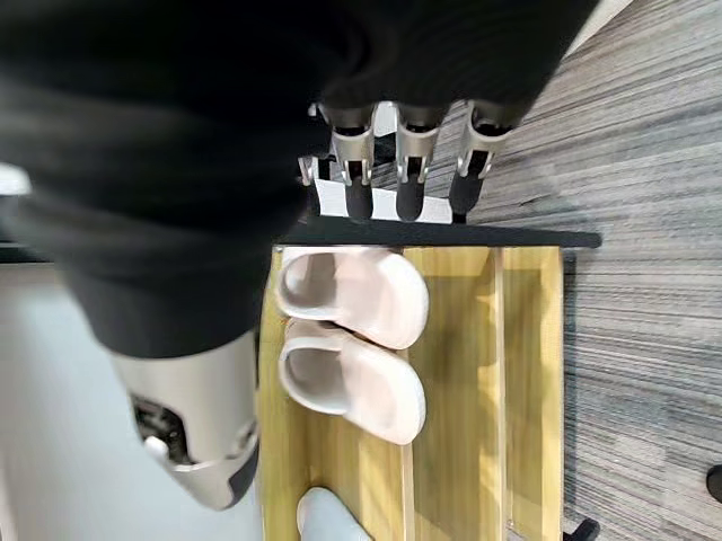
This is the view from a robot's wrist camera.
which farther the spot at pixel x=220, y=454 or the spot at pixel x=622, y=195 - the spot at pixel x=622, y=195
depth of the spot at pixel x=518, y=73 - 6 cm
range to the spot at pixel x=622, y=35 - 53 cm
range to the spot at pixel x=372, y=464 - 40 cm
